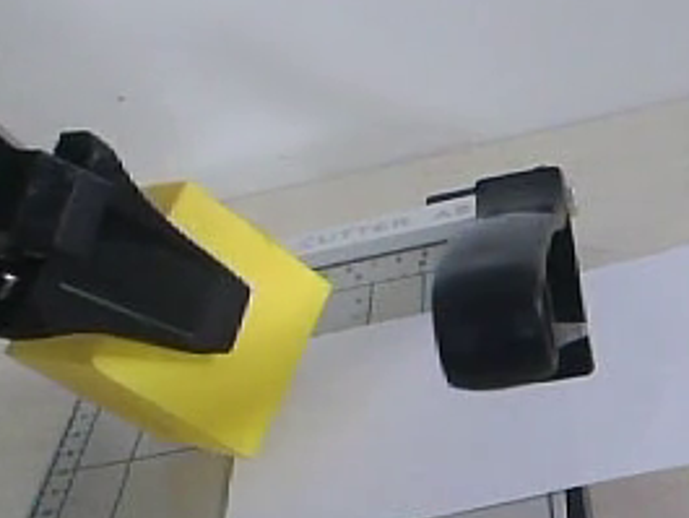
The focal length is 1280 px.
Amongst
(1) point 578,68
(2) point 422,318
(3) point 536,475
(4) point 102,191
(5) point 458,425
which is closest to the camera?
(4) point 102,191

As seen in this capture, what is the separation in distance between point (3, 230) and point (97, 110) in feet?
1.114

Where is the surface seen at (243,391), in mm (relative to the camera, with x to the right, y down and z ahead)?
(-30, 39, 375)

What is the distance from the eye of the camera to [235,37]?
62.9 cm

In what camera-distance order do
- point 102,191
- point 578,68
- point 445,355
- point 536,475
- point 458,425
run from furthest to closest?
point 578,68 > point 458,425 > point 536,475 > point 102,191 > point 445,355

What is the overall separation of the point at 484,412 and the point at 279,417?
0.073 m

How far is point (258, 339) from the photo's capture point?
378mm

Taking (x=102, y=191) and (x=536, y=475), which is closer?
(x=102, y=191)

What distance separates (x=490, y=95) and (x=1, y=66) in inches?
9.48

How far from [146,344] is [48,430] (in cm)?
20.4

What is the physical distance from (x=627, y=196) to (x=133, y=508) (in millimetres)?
273

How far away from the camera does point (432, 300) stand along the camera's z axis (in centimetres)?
19.9

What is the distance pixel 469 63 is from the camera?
2.052 feet

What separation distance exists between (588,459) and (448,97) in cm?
30.5

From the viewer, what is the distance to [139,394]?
36.2 centimetres

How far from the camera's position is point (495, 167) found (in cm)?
62.8

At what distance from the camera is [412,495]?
1.231 ft

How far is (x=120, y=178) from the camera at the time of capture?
0.346 meters

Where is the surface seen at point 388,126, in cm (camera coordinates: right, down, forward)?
(2.2, -6.6, 64.8)

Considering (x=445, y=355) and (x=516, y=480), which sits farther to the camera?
(x=516, y=480)

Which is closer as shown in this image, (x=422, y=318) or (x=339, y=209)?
(x=422, y=318)

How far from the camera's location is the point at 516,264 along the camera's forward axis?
197mm

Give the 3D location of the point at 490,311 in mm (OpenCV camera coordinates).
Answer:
(22, 8, 194)
